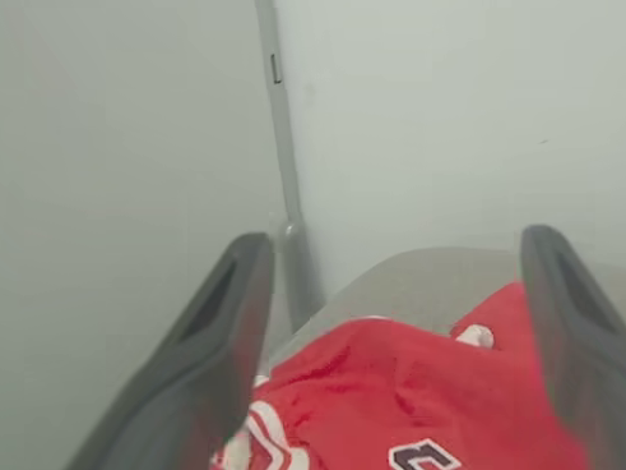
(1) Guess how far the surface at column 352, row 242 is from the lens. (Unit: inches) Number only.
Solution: 33.9
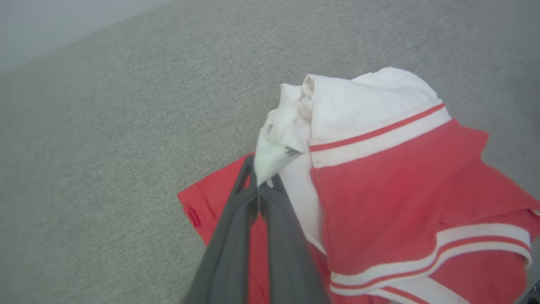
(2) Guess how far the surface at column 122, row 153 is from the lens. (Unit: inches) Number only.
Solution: 7.3
